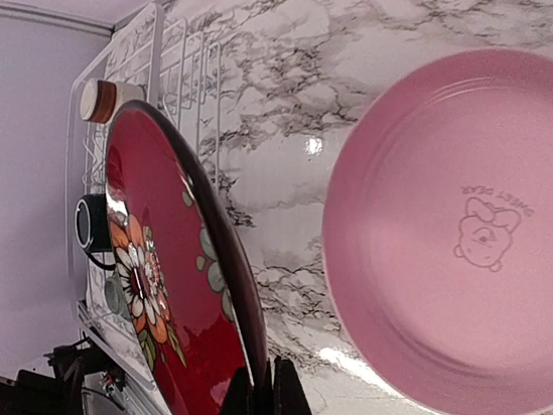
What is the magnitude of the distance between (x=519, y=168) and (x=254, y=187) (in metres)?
0.26

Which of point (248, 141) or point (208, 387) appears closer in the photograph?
point (208, 387)

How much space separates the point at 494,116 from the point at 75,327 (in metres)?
0.99

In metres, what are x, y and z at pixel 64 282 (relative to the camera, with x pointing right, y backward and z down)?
(-0.538, -0.759, 0.195)

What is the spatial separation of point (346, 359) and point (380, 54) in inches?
10.43

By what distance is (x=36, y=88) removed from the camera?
63.5 cm

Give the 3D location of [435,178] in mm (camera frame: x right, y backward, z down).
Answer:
(94, -189, -17)

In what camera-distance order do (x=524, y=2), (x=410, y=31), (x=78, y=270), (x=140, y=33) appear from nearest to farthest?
(x=524, y=2), (x=410, y=31), (x=140, y=33), (x=78, y=270)

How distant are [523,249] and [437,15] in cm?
18.8

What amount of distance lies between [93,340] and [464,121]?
0.84 meters

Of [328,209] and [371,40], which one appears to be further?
[371,40]

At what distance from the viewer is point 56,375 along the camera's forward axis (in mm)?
553

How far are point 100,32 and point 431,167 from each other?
84.3 centimetres

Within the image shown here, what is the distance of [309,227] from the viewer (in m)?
0.32

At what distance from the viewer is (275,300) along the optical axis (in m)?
0.34

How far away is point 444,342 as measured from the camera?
174 millimetres

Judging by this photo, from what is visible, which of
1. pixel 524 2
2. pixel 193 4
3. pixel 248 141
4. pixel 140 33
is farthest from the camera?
pixel 140 33

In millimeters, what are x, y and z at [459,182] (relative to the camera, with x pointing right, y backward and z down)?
(105, -180, -14)

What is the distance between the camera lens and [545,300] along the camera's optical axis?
141 mm

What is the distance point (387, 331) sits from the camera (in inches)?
7.65

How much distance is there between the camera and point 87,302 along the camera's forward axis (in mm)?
775

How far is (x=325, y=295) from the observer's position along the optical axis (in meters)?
0.30
